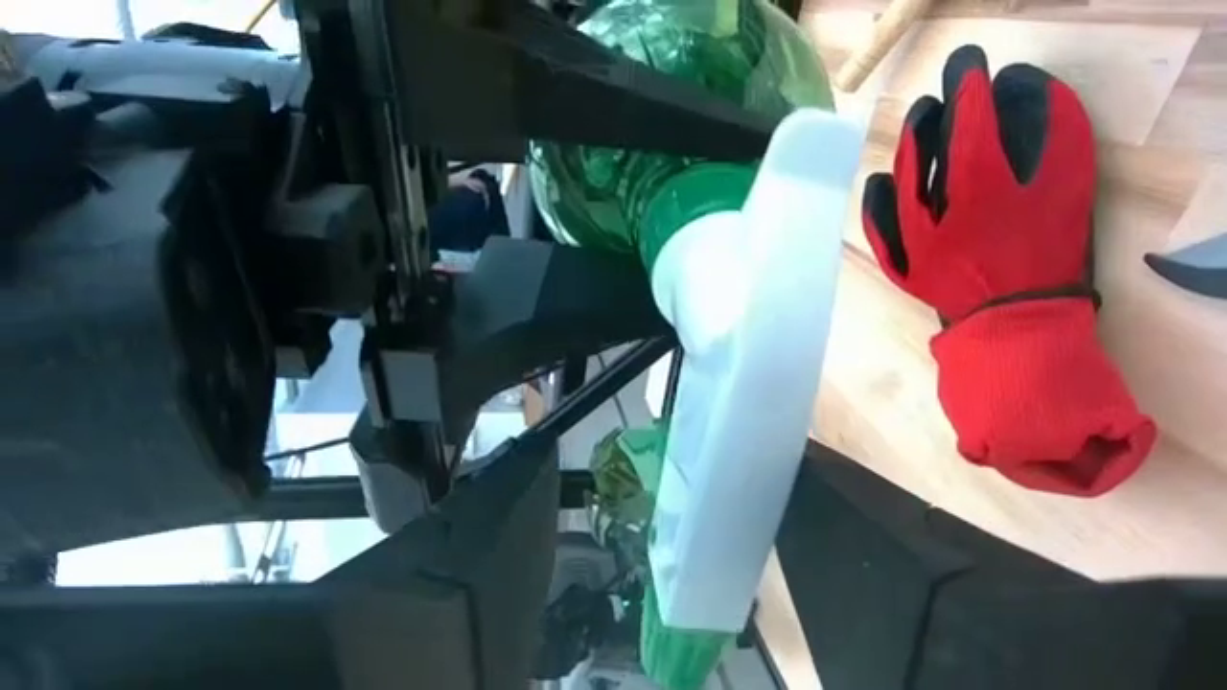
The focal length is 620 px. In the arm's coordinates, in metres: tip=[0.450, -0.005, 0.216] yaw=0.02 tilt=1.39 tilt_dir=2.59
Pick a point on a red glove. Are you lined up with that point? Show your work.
Red glove: pixel (978, 229)
Spot straight below the gripper: (668, 454)
Gap right in the image: about -0.098 m (measured parallel to the ground, though from here the point appears right of the landing spot)
Gap up in the image: about 0.097 m
Image right, in the arm's axes = (cos(yaw), sin(yaw)) = (cos(0.02), sin(0.02)) = (1.000, 0.020)
Image up, in the arm's axes = (-sin(yaw), cos(yaw)) = (-0.020, 1.000)
Move = gap right * image right + gap up * image up = -0.098 * (1.000, 0.020) + 0.097 * (-0.020, 1.000) = (-0.100, 0.095) m
Target = tip + move = (0.450, -0.005) + (-0.100, 0.095) = (0.350, 0.090) m
Distance to move = sqrt((-0.100)^2 + 0.095^2) = 0.138 m
Lined up (within 0.02 m)? 0.138 >= 0.02, so no
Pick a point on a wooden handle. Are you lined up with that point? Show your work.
Wooden handle: pixel (867, 54)
Spot straight below the gripper: (668, 454)
Gap right in the image: about -0.183 m (measured parallel to the ground, though from here the point appears right of the landing spot)
Gap up in the image: about 0.245 m
Image right, in the arm's axes = (cos(yaw), sin(yaw)) = (cos(0.02), sin(0.02)) = (1.000, 0.020)
Image up, in the arm's axes = (-sin(yaw), cos(yaw)) = (-0.020, 1.000)
Move = gap right * image right + gap up * image up = -0.183 * (1.000, 0.020) + 0.245 * (-0.020, 1.000) = (-0.188, 0.241) m
Target = tip + move = (0.450, -0.005) + (-0.188, 0.241) = (0.262, 0.236) m
Distance to move = sqrt((-0.188)^2 + 0.241^2) = 0.306 m
Lined up (within 0.02 m)? 0.306 >= 0.02, so no
